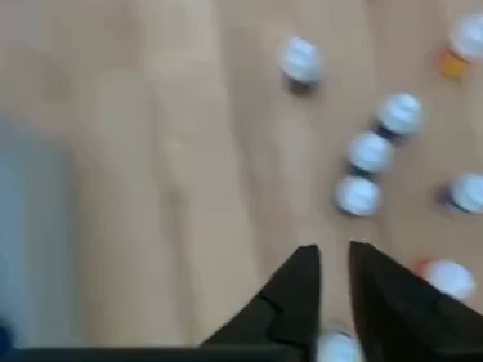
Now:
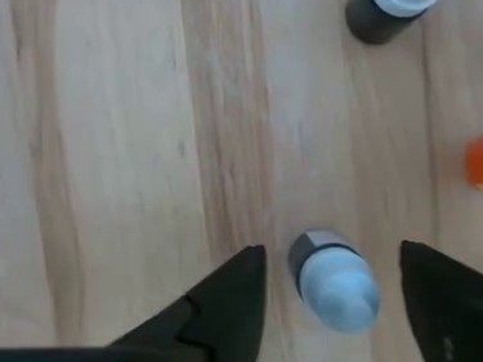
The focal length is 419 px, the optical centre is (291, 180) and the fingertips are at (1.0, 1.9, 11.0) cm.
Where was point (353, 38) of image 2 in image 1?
[342, 216]
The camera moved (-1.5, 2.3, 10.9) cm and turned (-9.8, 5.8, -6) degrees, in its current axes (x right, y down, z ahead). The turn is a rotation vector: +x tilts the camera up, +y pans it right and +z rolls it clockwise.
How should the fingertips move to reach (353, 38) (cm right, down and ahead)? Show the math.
Same point in image 1: (342, 216)
Lens distortion: small
Without the rotation = (342, 216) rotated by (9.8, -5.8, 6) degrees = (299, 147)
Parallax in y = 147 - 38 = 109 px
Pixels from centre = 147 - 180 = -33 px
Depth = (focal length * move down - pixels from centre * move ahead) / parallax = (419 * 2.3 - (-33) * 10.9) / 109 = (963.7 - (-359.7)) / 109 = 1323.4 / 109 = 12.1 cm
Right of the camera = (x - centre x) * depth / focal length = (353 - 291) * 12.1 / 419 = 1.8 cm
Down from the camera = (y - centre y) * depth / focal length = (38 - 180) * 12.1 / 419 = -4.1 cm
Offset = (right, down, depth) - fingertips = (1.8, -4.1, 12.1) - (1.0, 1.9, 11.0) = (0.8, -6.0, 1.1) cm
Is that point where the fingertips would close? no
